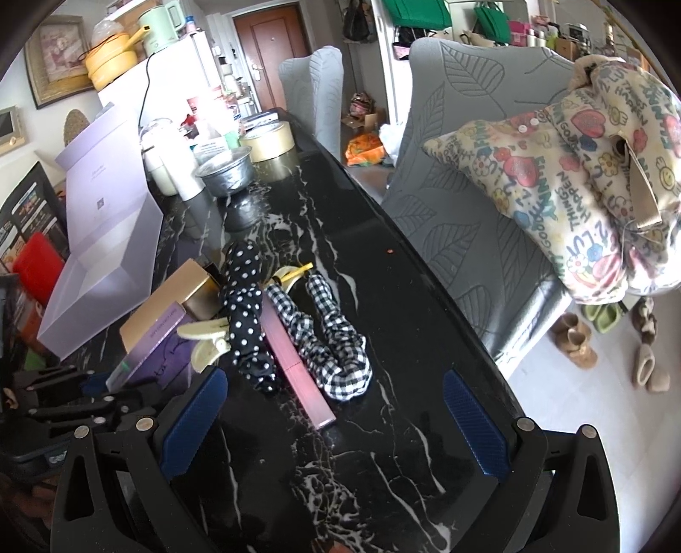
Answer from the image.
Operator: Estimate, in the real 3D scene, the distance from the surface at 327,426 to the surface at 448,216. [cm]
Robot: about 34 cm
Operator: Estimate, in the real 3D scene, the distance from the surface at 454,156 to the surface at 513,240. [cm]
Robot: about 12 cm
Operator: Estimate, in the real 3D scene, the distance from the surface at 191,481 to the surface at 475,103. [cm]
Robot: about 52 cm
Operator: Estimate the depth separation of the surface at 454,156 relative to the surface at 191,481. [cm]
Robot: about 13 cm
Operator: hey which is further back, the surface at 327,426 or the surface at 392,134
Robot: the surface at 392,134
